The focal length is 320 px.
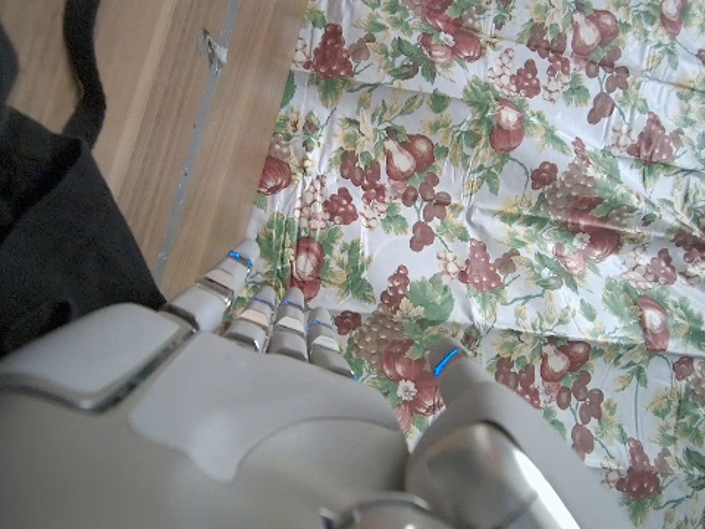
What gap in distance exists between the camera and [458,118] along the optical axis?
0.550 metres

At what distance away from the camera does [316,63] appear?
536mm

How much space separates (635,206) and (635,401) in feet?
1.022

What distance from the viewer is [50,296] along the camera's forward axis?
0.094 m

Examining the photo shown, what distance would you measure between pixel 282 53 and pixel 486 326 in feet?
1.578

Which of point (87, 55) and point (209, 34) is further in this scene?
point (209, 34)

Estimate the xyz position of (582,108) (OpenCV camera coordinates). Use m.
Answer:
(0.410, -0.259, 0.609)

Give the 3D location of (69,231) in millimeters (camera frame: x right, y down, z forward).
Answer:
(-91, -10, 101)

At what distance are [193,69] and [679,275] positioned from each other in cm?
81.9

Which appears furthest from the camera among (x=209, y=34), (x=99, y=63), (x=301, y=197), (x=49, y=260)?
(x=301, y=197)

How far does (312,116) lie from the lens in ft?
1.777

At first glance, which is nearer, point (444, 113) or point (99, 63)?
point (99, 63)

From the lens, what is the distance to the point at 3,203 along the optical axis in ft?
0.298

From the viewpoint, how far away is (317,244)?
0.508 m

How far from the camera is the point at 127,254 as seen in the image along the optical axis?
0.400ft

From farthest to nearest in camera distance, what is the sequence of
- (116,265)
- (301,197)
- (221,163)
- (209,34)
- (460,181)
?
(460,181), (301,197), (221,163), (209,34), (116,265)

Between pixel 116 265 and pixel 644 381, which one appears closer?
pixel 116 265

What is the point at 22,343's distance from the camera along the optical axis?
3.32 inches

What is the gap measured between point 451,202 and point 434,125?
4.78 inches

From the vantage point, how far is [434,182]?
56.9 cm

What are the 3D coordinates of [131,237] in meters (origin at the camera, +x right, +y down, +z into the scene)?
(-0.088, -0.010, 0.126)

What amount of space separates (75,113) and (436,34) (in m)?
0.593

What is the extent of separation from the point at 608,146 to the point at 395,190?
40.1 cm
